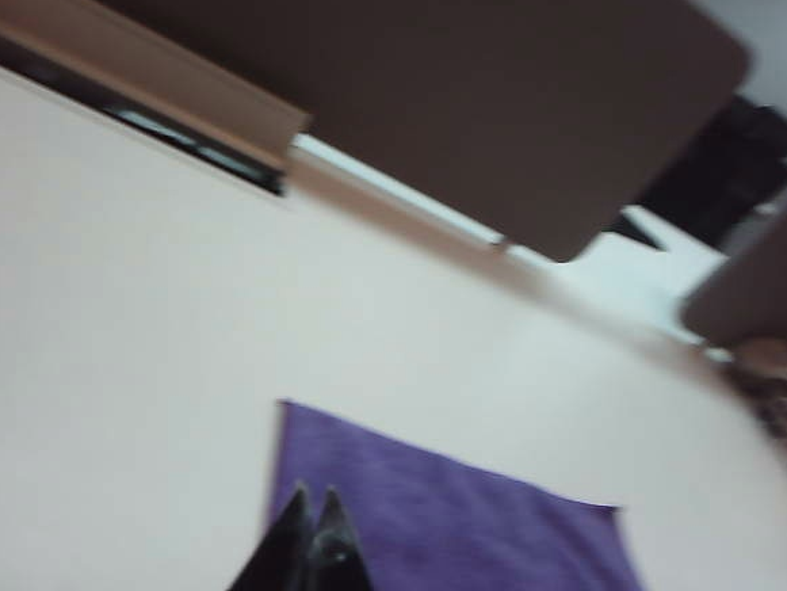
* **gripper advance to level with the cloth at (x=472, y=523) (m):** 0.201
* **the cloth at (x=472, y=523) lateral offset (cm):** right by 6.9
